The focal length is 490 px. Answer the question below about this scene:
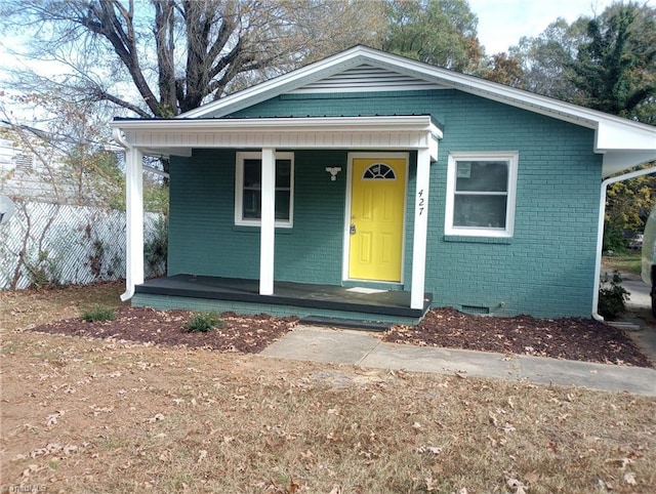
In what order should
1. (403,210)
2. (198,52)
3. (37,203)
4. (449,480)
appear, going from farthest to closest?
(198,52)
(37,203)
(403,210)
(449,480)

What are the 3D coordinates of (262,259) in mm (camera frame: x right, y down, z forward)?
(-1039, 204, 7879)

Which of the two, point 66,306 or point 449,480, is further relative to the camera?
point 66,306

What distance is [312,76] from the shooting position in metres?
8.88

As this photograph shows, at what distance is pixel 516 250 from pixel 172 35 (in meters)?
13.8

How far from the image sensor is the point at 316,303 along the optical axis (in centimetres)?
760

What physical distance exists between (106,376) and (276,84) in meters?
6.00

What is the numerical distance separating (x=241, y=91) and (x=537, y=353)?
6746 mm

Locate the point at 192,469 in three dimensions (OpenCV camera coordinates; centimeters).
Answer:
(-90, 148, 328)

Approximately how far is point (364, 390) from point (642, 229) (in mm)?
25039

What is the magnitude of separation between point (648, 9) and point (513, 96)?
23.4m

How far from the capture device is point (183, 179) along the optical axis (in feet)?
32.8

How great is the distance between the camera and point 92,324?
7.18m

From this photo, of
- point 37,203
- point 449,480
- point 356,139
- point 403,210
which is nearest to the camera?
point 449,480

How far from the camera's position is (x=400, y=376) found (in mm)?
5172

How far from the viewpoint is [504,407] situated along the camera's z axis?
4363mm

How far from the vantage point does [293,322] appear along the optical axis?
7.46m

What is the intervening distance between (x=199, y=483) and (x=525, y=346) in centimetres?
467

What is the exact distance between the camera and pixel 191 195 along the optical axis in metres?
9.95

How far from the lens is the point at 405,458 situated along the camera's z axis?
3.44 m

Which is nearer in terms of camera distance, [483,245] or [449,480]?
[449,480]

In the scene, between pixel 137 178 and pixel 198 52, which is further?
pixel 198 52

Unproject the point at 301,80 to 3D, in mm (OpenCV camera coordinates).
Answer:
(-475, -3026, 8969)
